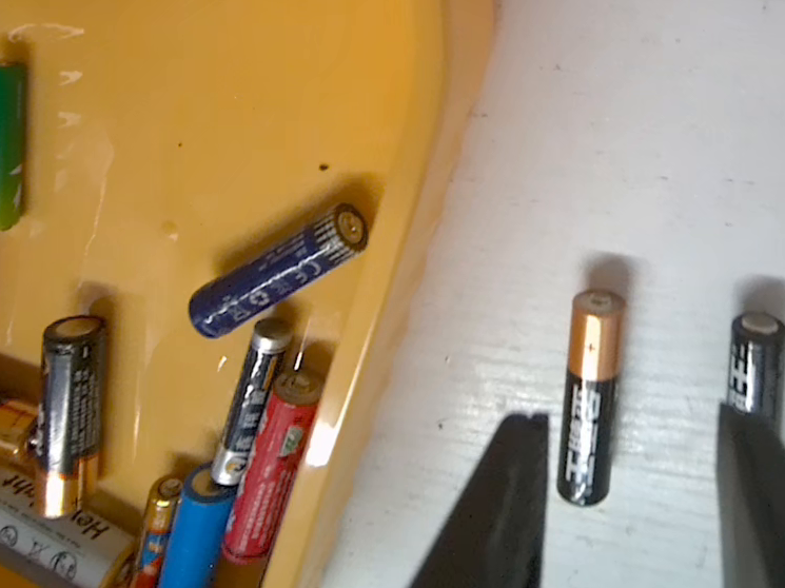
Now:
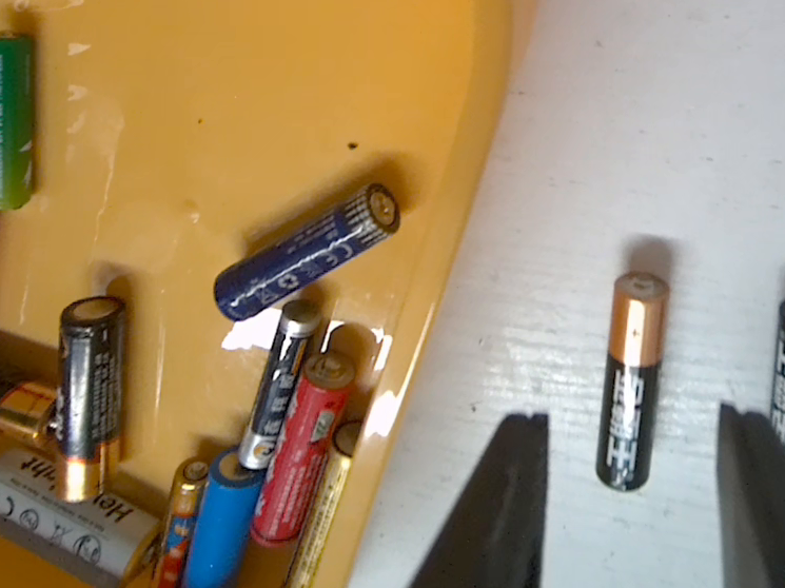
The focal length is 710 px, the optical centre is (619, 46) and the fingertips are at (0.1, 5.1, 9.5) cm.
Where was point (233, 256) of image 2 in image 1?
[208, 275]
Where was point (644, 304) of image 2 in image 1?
[600, 319]
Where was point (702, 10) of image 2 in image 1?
[654, 33]
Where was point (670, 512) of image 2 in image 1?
[633, 529]
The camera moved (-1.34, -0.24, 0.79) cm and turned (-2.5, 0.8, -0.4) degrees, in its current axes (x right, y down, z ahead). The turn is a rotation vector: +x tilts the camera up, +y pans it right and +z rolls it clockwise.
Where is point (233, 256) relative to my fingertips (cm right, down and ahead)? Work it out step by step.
Match in image 1: (208, 275)
Lens distortion: small
Corrected for the turn = (208, 275) rotated by (2.5, -0.8, 0.4) degrees = (199, 240)
Disparity in x = 199 − 233 = -34 px
Pixels from centre = 199 − 619 = -420 px
Depth = (focal length × move right − pixels from centre × move ahead) ÷ disparity = (710 × (-1.34) − (-420) × 0.79) ÷ (-34) = (-951.4 − (-331.8)) ÷ (-34) = -619.6 ÷ (-34) = 18.2 cm
Right of the camera ≈ -9.9 cm
Down from the camera ≈ 5.0 cm
From the fingertips = (right, down, depth) − fingertips = (-9.9, 5.0, 18.2) − (0.1, 5.1, 9.5) = (-10.0, -0.1, 8.7) cm
If I closed now, would that point be between the fingertips? no
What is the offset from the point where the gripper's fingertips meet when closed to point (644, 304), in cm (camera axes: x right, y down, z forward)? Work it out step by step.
Match in image 1: (600, 319)
Lens distortion: small
Corrected for the turn = (600, 319) rotated by (2.5, -0.8, 0.4) degrees = (589, 284)
Disparity in x = 589 − 644 = -55 px
Pixels from centre = 589 − 619 = -30 px
Depth = (focal length × move right − pixels from centre × move ahead) ÷ disparity = (710 × (-1.34) − (-30) × 0.79) ÷ (-55) = (-951.4 − (-23.7)) ÷ (-55) = -927.7 ÷ (-55) = 16.9 cm
Right of the camera ≈ 0.6 cm
Down from the camera ≈ 5.7 cm
From the fingertips = (right, down, depth) − fingertips = (0.6, 5.7, 16.9) − (0.1, 5.1, 9.5) = (0.5, 0.6, 7.4) cm
If I closed now, would that point be between the fingertips? no
